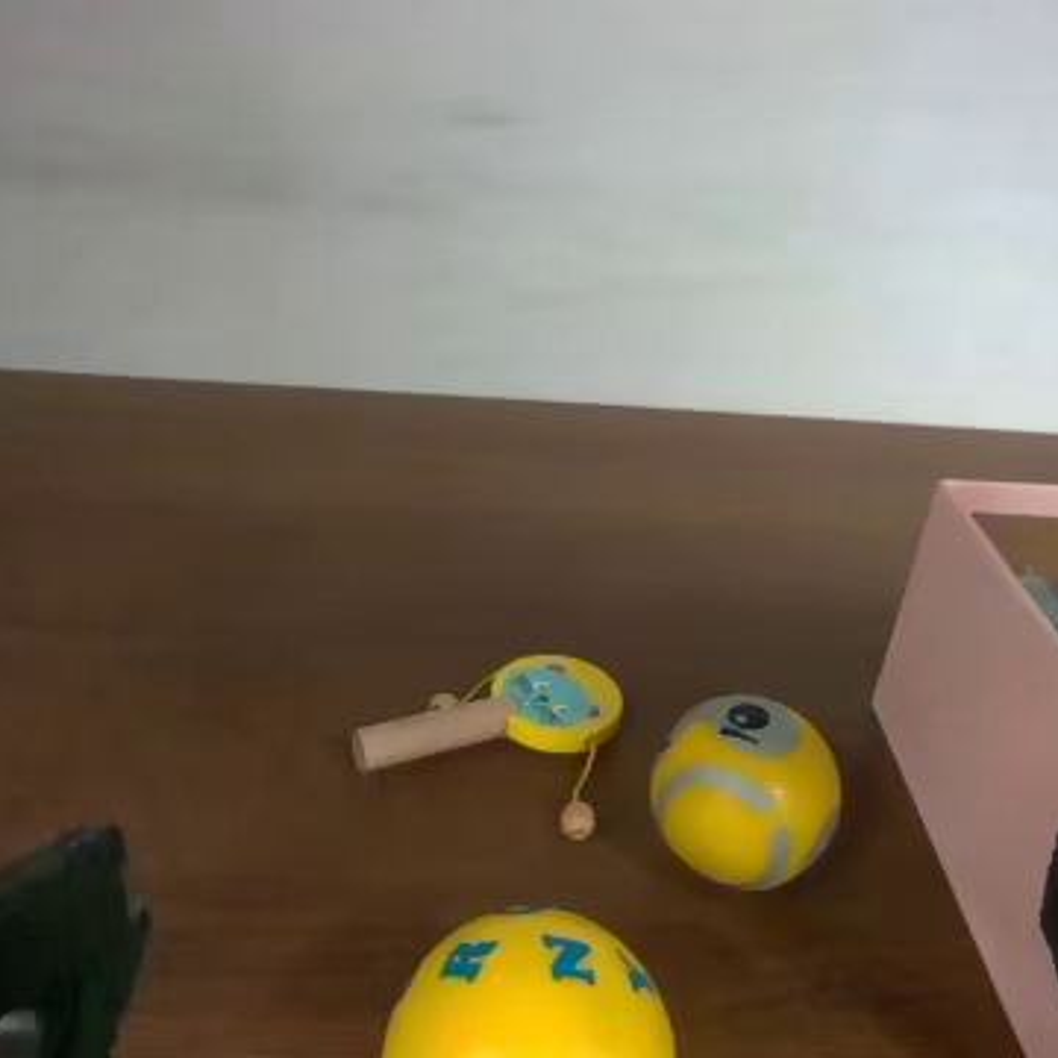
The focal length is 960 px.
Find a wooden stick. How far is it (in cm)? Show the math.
Location: (433, 733)
Edges: (353, 752), (513, 712)
Apparent span = sqrt((513 - 353)^2 + (752 - 712)^2) = 165 px
True span ≈ 5.8 cm
Depth = focal length * true span / apparent span = 960 * 5.8 / 165 = 33.7 cm
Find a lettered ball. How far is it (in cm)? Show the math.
Location: (747, 780)
Edges: (695, 869), (798, 715)
Apparent span = sqrt((798 - 695)^2 + (869 - 715)^2) = 185 px
True span ≈ 5.5 cm
Depth = focal length * true span / apparent span = 960 * 5.5 / 185 = 28.5 cm
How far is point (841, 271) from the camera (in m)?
0.588
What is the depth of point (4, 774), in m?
0.315
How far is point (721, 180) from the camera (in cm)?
55.6
